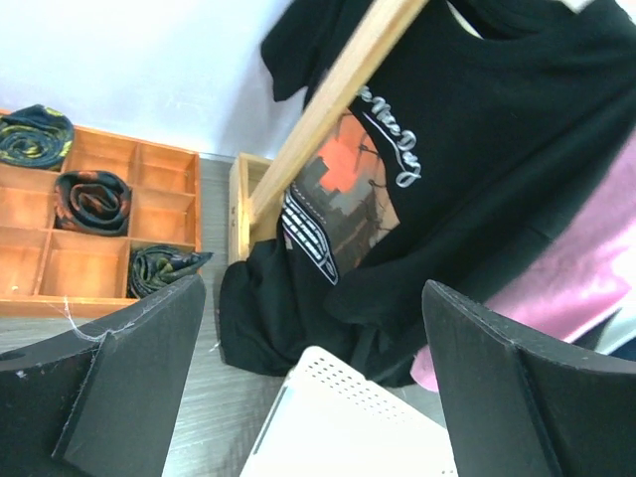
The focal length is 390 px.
how much left or right till im lined up with the t-shirt @ (x=440, y=179)
(Unit: centimetres) Just the number. Positive means left.
-10.4
What's the depth of the t-shirt @ (x=440, y=179) in this frame, in centimetres? Just the number.
32.6
